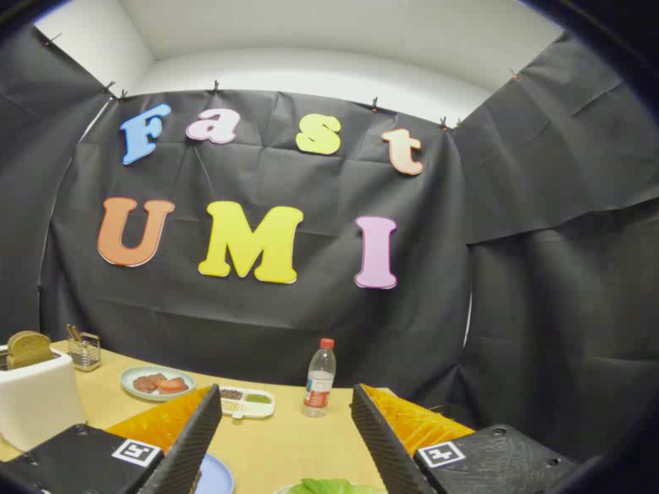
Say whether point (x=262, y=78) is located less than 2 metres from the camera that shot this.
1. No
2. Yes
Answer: 2
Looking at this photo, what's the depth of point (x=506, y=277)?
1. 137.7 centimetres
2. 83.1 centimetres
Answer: 2
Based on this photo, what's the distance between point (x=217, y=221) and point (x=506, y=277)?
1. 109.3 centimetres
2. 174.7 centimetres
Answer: 1
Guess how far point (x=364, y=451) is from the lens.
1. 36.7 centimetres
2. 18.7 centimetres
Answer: 1
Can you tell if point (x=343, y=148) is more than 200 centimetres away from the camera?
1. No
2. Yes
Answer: 1
